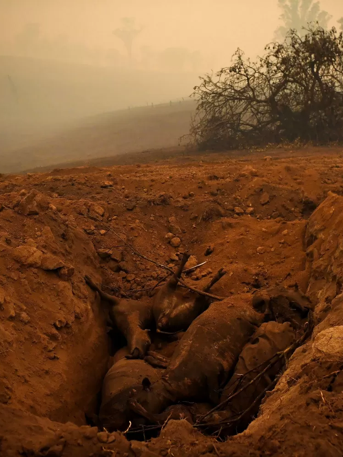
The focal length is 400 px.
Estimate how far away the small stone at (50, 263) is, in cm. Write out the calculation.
Opposite edges: (39, 265), (65, 265)
Real span ≈ 24.8 cm
Span in pixels = 65 - 39 = 26 px
Distance from the camera = focal length × real span / span in pixels = 400 × 24.8 / 26 = 381.5 cm
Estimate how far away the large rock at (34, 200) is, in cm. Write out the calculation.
Opposite edges: (19, 202), (49, 202)
Real span ≈ 33.6 cm
Span in pixels = 49 - 19 = 30 px
Distance from the camera = focal length × real span / span in pixels = 400 × 33.6 / 30 = 448.0 cm
